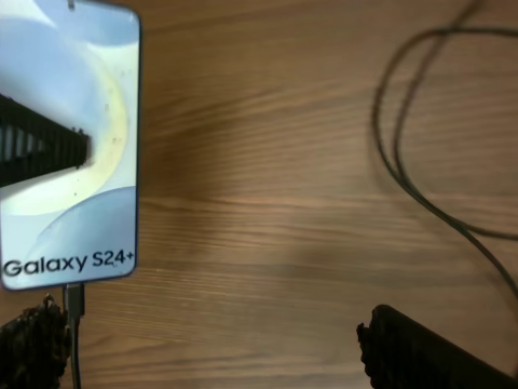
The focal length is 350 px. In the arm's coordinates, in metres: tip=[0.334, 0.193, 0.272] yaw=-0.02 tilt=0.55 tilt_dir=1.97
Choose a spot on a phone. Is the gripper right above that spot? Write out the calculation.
Phone: at (64, 43)
Going straight down, the gripper lands at: (289, 244)
Gap right in the image ≈ -0.094 m
Gap up in the image ≈ 0.114 m
Image right, in the arm's axes = (cos(yaw), sin(yaw)) = (cos(-0.02), sin(-0.02)) = (1.000, -0.020)
Image up, in the arm's axes = (-sin(yaw), cos(yaw)) = (0.020, 1.000)
Move = gap right × image right + gap up × image up = -0.094 × (1.000, -0.020) + 0.114 × (0.020, 1.000) = (-0.092, 0.116) m
New position = tip + move = (0.334, 0.193) + (-0.092, 0.116) = (0.242, 0.309) m
Distance to move = √((-0.092)² + 0.116²) = 0.148 m
Lined up (within 0.02 m)? 0.148 ≥ 0.02, so no
